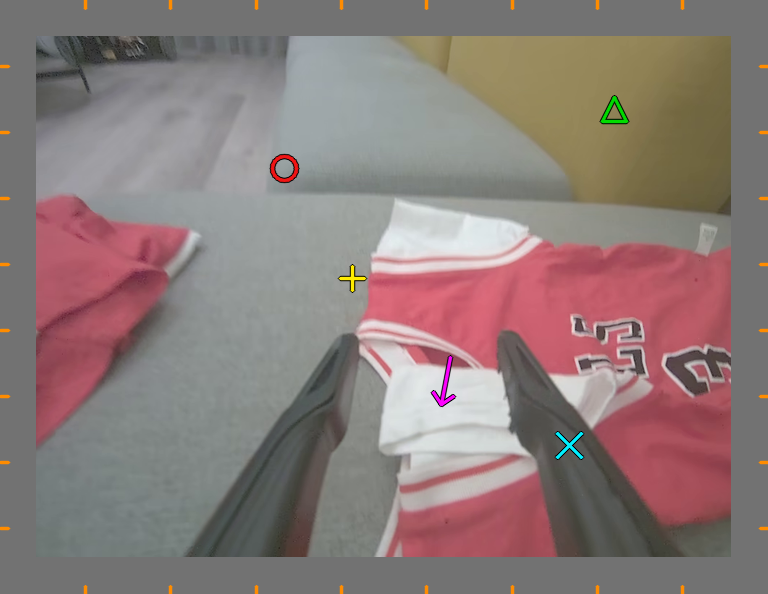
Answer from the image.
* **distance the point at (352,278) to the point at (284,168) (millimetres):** 382
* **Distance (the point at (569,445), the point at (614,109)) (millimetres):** 764
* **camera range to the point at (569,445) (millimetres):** 64
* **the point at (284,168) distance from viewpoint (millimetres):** 596
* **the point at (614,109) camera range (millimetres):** 606
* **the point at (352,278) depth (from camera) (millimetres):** 292
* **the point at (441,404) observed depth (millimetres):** 181
